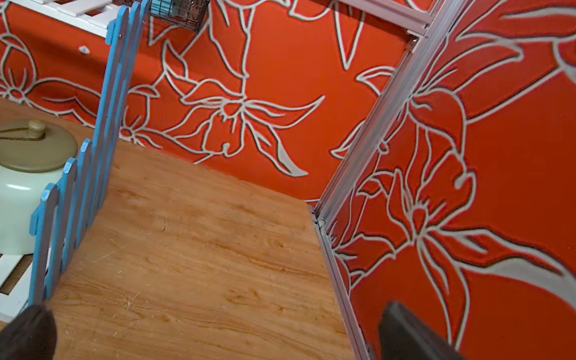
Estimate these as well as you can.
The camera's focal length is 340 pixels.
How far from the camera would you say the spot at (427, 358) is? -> 9.0 centimetres
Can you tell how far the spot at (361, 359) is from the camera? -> 57.3 centimetres
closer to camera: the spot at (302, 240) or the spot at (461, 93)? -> the spot at (461, 93)
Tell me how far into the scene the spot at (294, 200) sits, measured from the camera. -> 76.5 centimetres
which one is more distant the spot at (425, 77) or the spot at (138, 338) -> the spot at (425, 77)
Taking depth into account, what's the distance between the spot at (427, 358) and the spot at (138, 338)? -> 37.0 centimetres
